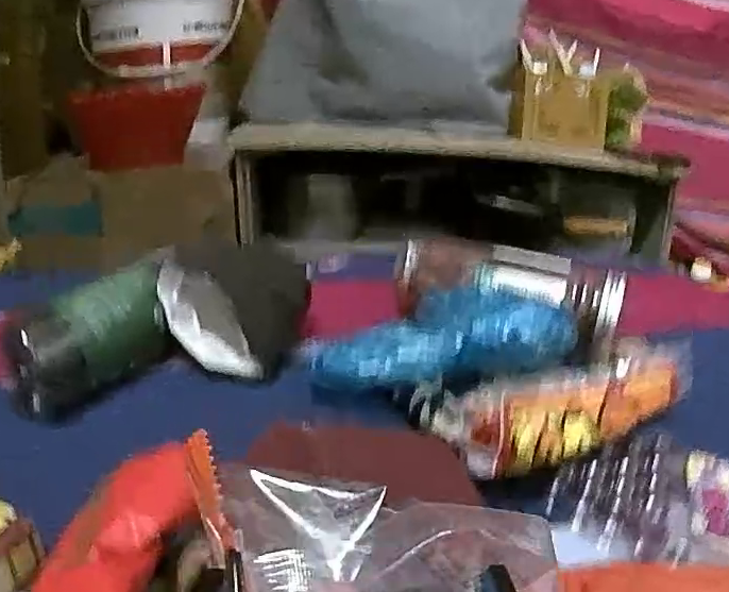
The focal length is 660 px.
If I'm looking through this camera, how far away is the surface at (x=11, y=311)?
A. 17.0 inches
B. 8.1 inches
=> A.
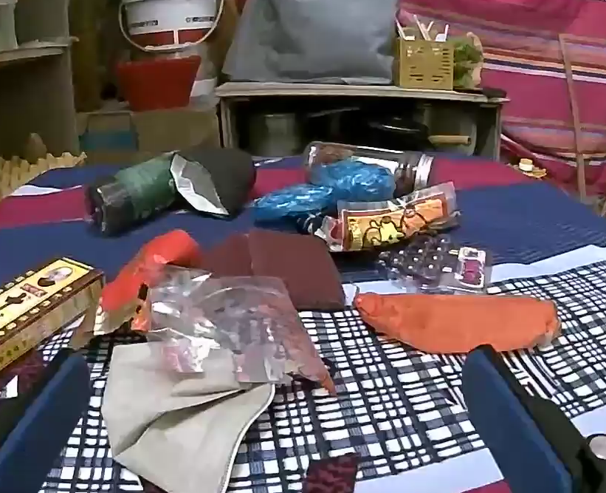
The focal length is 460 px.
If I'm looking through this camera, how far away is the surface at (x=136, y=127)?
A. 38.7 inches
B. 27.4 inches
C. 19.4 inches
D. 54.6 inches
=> A.
